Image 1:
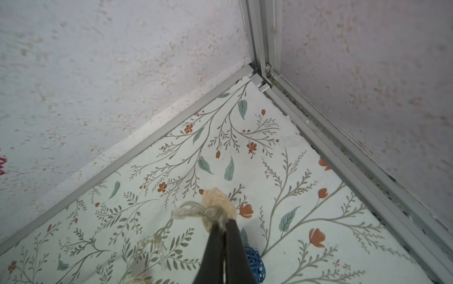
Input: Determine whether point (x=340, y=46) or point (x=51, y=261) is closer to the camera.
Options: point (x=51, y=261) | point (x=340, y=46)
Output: point (x=340, y=46)
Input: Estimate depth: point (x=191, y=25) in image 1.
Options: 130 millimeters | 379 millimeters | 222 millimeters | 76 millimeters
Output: 222 millimeters
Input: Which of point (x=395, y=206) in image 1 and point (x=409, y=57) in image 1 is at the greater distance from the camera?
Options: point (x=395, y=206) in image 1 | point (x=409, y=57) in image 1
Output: point (x=395, y=206) in image 1
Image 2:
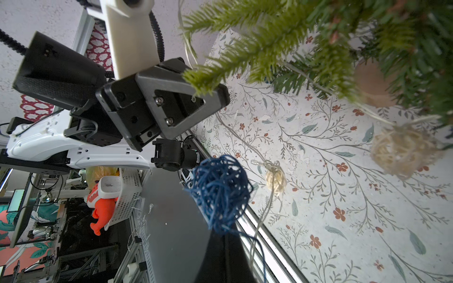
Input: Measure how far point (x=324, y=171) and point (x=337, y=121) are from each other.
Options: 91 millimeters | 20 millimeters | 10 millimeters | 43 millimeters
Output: 91 millimeters
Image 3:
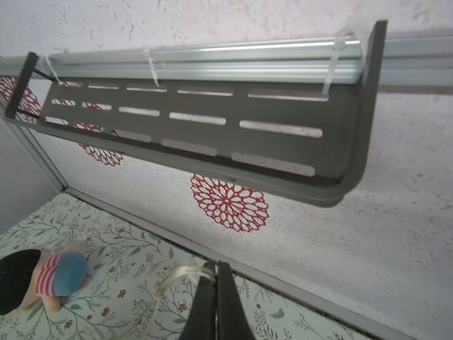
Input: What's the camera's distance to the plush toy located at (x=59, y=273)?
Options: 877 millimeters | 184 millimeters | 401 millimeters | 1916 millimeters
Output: 401 millimeters
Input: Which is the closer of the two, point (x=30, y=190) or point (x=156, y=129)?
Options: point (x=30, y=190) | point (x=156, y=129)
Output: point (x=156, y=129)
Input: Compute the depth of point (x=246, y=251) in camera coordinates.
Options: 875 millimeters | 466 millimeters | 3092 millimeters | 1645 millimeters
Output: 466 millimeters
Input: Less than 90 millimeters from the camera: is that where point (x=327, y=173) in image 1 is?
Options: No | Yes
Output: No
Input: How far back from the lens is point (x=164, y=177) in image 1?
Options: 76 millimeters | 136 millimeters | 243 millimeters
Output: 243 millimeters
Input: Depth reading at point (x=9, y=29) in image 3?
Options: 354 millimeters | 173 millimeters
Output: 354 millimeters
